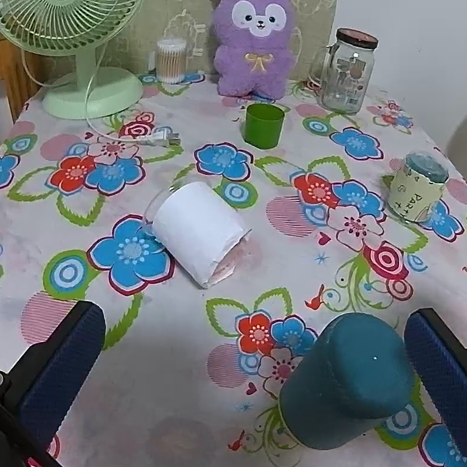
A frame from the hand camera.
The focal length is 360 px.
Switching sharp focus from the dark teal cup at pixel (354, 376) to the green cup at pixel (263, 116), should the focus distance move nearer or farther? Farther.
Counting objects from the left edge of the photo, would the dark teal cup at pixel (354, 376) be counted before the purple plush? No.
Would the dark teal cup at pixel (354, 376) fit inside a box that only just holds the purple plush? Yes.
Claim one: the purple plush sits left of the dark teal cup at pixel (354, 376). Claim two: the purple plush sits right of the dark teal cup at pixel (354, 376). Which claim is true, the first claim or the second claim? The first claim.
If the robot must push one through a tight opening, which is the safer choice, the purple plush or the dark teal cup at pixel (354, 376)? The dark teal cup.
